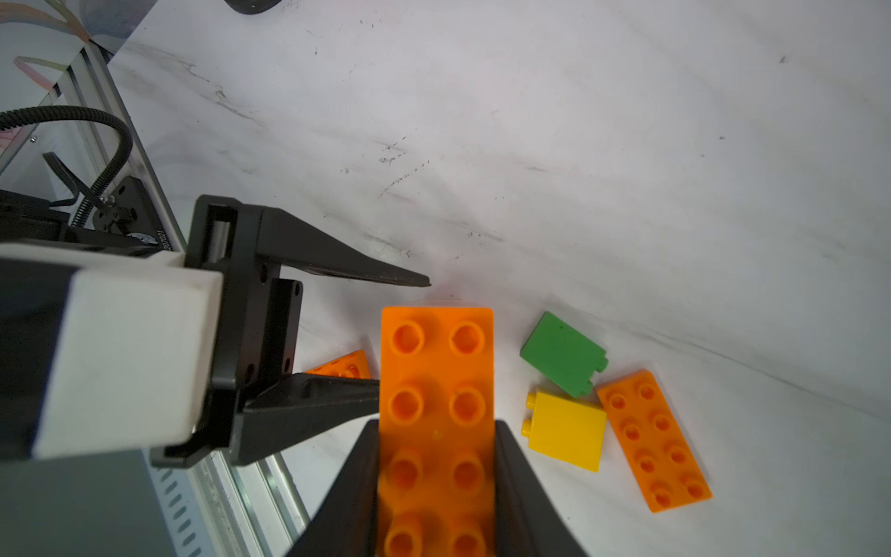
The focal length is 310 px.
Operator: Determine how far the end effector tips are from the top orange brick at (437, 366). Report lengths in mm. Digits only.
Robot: 29
